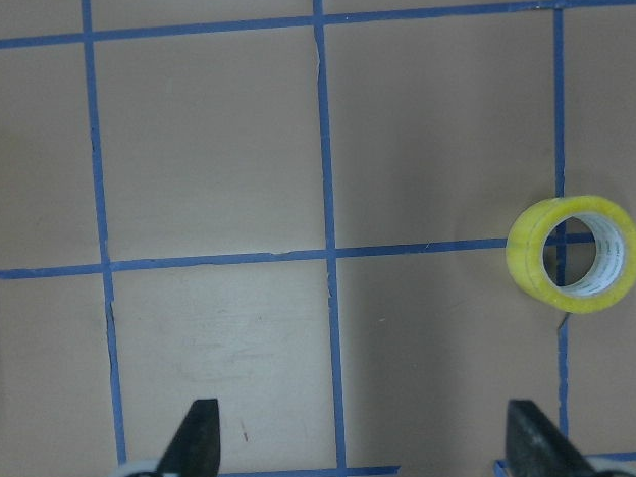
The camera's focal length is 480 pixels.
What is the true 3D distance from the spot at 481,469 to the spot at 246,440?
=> 26.6 cm
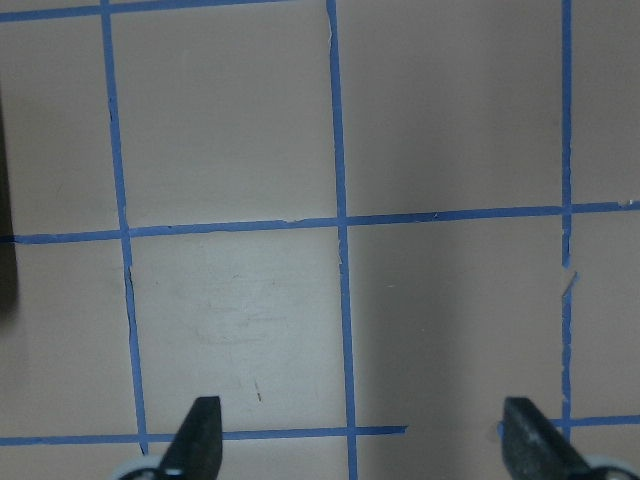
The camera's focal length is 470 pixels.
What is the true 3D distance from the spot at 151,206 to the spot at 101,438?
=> 28.8 cm
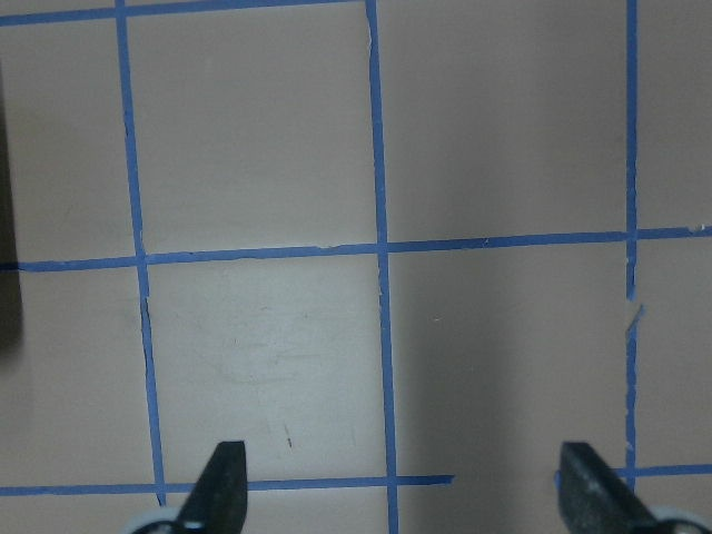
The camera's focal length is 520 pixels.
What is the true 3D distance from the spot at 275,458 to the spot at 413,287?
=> 23.3 cm
